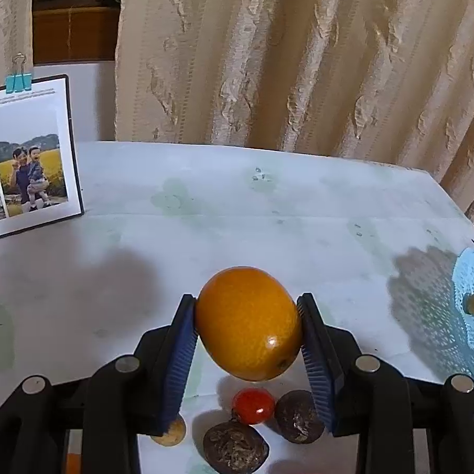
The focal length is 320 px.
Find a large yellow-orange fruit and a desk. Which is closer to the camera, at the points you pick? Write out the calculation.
Large yellow-orange fruit: pixel (248, 324), depth ≈ 9.8 cm
Desk: pixel (198, 231), depth ≈ 33.0 cm
Depths: 9.8 < 33.0
Closer to the camera: large yellow-orange fruit
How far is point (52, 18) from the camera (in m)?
0.446
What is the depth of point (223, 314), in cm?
10.1
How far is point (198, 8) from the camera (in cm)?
47.0
